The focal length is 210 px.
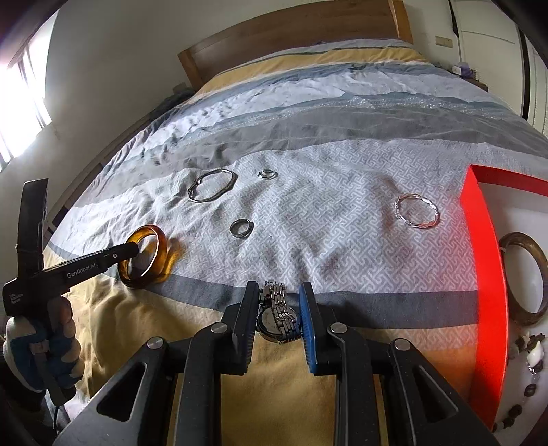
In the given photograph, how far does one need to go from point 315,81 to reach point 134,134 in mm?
1657

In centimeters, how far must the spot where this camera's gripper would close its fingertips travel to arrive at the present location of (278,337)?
3.5

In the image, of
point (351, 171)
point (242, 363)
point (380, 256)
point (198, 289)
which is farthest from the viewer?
point (351, 171)

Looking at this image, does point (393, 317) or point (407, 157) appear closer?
point (393, 317)

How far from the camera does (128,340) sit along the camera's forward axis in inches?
5.55

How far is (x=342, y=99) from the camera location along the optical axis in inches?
13.96

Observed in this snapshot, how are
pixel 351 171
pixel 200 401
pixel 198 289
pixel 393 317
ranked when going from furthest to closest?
1. pixel 351 171
2. pixel 198 289
3. pixel 393 317
4. pixel 200 401

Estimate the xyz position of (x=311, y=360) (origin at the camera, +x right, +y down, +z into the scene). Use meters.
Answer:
(0.012, 0.047, 0.068)

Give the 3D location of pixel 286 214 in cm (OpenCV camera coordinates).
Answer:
(0.7, -1.7, 18.3)

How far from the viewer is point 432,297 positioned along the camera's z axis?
10.1 centimetres

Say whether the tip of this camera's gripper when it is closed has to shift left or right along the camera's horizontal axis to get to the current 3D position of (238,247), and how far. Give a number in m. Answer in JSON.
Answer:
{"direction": "left", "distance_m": 0.036}

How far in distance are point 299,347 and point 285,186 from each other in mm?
153

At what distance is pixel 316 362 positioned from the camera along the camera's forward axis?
6.4cm

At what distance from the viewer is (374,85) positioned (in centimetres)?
39.8

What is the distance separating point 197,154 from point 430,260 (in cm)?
37.8

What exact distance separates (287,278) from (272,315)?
4.4cm

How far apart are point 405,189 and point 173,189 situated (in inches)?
12.02

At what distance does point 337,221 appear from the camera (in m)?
0.161

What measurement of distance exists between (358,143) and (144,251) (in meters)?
0.281

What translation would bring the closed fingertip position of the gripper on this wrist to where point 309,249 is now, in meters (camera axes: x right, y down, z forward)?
(0.021, -0.025, 0.024)

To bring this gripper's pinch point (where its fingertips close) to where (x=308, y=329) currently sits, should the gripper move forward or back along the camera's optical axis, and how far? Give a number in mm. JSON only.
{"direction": "back", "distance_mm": 48}

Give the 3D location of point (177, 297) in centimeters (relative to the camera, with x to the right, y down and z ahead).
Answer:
(-8.9, 5.6, 16.4)

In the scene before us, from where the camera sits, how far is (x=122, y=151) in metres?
0.775

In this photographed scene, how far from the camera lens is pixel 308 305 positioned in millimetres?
97

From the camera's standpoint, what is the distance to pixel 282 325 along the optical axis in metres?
0.102

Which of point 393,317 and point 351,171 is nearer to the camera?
point 393,317

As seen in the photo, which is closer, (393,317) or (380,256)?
(393,317)
